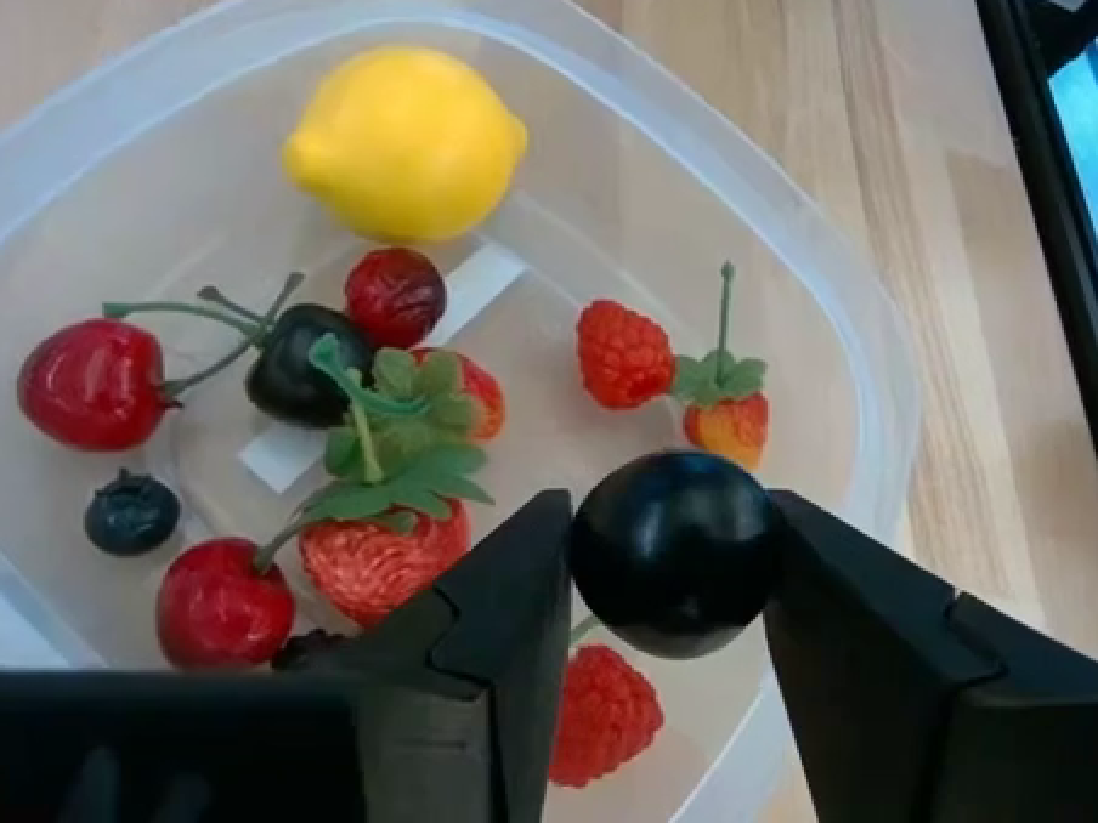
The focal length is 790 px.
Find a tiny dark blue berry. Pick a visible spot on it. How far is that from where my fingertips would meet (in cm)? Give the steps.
Where the fingertips would meet: at (668, 531), depth ≈ 11.0 cm
Tiny dark blue berry: at (127, 515), depth ≈ 14.1 cm
Forward = object depth - fingertip depth = 14.1 - 11.0 = 3.1 cm
Right of the fingertips ≈ -9.5 cm
Down from the fingertips ≈ 0.3 cm
Straight-line distance = √(forward² + right² + down²) = √(3.1² + (-9.5)² + 0.3²) = 10.0 cm
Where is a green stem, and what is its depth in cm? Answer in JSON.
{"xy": [166, 307], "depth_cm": 16.5}
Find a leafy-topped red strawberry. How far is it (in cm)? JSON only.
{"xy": [387, 540], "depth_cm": 13.9}
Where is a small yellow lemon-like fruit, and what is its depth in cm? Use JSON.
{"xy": [406, 142], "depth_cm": 16.5}
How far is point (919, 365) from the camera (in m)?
0.261
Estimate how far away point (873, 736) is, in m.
0.070
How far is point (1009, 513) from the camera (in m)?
0.250
